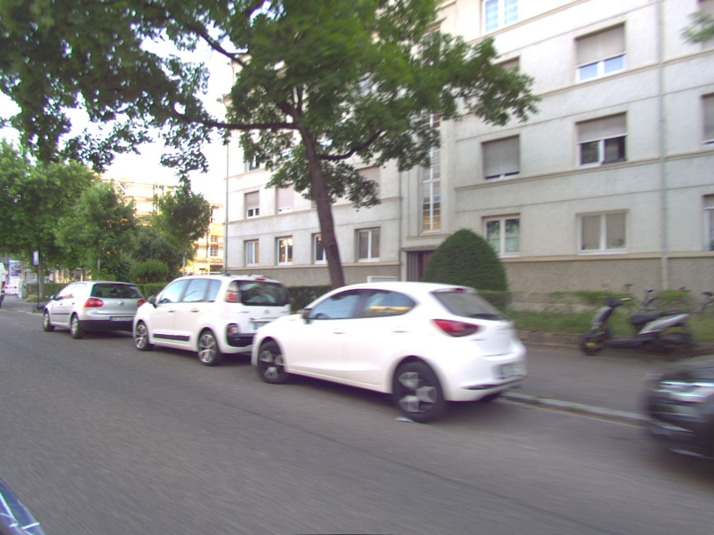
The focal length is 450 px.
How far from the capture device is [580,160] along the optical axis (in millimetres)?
16204

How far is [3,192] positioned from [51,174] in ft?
10.2

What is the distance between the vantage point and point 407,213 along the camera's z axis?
20.8 m

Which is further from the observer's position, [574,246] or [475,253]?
[574,246]

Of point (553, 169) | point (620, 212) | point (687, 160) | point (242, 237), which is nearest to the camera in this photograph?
point (687, 160)

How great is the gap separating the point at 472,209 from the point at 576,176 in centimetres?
403

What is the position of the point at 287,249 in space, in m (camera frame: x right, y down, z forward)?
(-4.11, -1.03, 26.31)

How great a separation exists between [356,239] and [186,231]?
827cm

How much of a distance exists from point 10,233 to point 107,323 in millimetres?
25256

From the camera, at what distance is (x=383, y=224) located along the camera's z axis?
21397mm

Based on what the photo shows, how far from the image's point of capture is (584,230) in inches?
629

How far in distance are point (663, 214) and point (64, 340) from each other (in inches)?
698

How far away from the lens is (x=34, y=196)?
29.4 meters

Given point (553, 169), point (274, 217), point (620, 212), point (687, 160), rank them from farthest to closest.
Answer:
point (274, 217)
point (553, 169)
point (620, 212)
point (687, 160)

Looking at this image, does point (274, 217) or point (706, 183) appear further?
point (274, 217)

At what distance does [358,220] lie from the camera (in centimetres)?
2247

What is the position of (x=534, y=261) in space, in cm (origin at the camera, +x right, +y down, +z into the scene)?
(665, -24, 1685)

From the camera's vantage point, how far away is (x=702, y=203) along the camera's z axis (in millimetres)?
13759

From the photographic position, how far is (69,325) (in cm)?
1128

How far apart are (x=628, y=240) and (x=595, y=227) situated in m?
1.09

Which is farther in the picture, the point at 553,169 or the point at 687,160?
the point at 553,169

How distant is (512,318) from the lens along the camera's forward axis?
5.24 meters

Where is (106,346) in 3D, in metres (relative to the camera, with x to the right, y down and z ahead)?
(-5.74, 1.77, 10.09)
